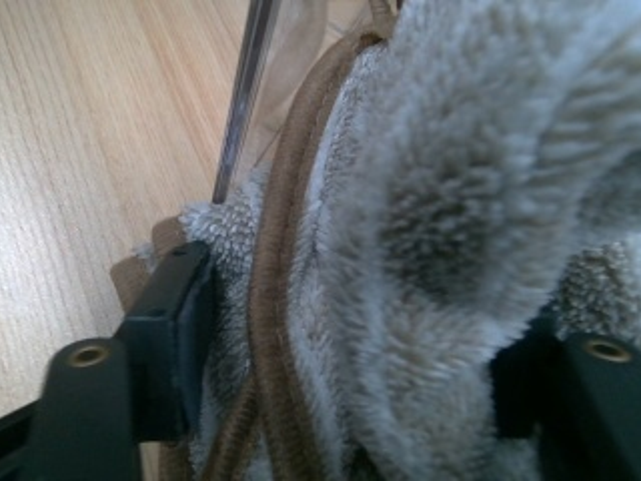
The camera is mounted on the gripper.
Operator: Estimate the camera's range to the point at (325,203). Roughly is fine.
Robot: That's 0.08 m.
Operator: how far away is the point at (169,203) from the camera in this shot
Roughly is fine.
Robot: Roughly 0.12 m from the viewpoint.
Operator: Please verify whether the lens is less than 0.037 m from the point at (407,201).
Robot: No
